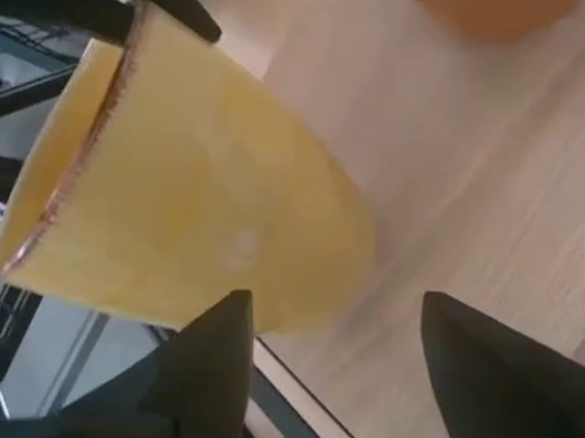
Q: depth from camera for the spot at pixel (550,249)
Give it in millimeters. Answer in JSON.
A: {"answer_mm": 169}
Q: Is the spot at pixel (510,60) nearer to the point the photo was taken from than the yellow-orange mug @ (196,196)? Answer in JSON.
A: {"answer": false}
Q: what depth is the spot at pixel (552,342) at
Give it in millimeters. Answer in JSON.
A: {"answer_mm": 163}
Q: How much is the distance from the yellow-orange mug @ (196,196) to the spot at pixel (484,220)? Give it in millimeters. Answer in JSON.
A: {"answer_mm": 111}
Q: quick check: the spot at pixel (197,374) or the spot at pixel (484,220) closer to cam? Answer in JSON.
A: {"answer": "spot at pixel (197,374)"}
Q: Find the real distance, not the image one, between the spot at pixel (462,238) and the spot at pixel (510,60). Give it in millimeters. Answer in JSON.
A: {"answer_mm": 71}
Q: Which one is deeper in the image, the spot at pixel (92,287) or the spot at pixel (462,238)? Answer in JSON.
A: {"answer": "spot at pixel (462,238)"}
